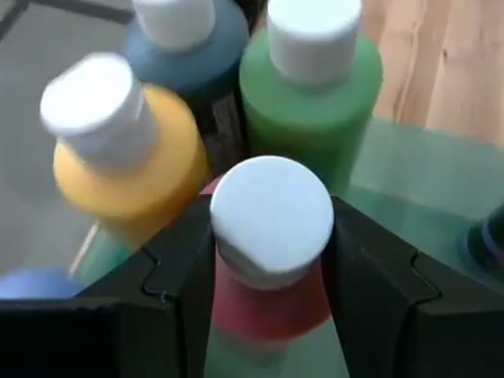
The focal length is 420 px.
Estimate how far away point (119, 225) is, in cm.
13.3
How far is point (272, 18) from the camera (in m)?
0.119
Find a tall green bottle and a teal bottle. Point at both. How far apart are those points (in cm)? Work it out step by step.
Tall green bottle: at (313, 75), depth: about 12.9 cm
Teal bottle: at (186, 31), depth: about 13.9 cm
Offset in the image plane: about 4.4 cm
Depth offset = 13.9 - 12.9 = 1.0 cm
Total distance = sqrt(offset in the image plane^2 + depth offset^2) = sqrt(4.4^2 + 1.0^2) = 4.5 cm
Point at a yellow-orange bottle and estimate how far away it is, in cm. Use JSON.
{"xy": [121, 157], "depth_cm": 12.0}
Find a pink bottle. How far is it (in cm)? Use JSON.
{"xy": [268, 253], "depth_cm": 9.3}
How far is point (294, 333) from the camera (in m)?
0.116
